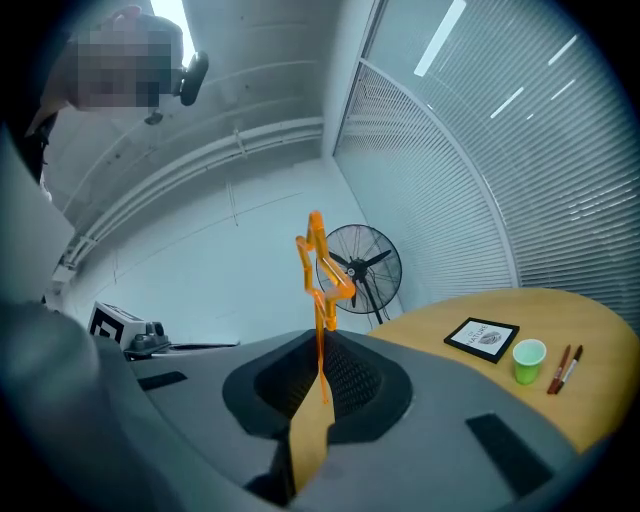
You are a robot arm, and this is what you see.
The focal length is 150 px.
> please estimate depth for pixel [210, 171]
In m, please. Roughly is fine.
1.72 m
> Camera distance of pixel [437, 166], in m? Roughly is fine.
0.63 m
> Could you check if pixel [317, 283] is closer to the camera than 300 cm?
yep
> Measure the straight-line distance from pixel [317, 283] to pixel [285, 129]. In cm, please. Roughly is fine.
177 cm
